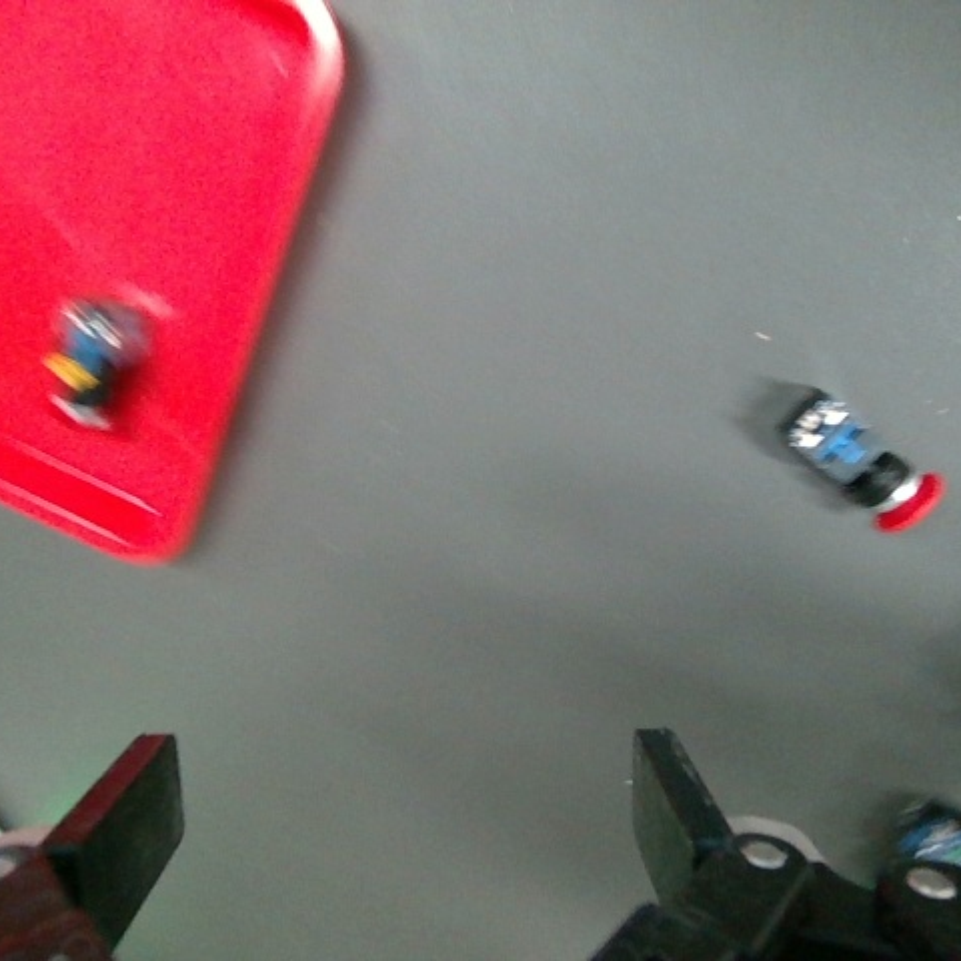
1. How far must the fingertips go to be at the red tray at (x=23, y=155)? Use mm.
Around 433 millimeters.
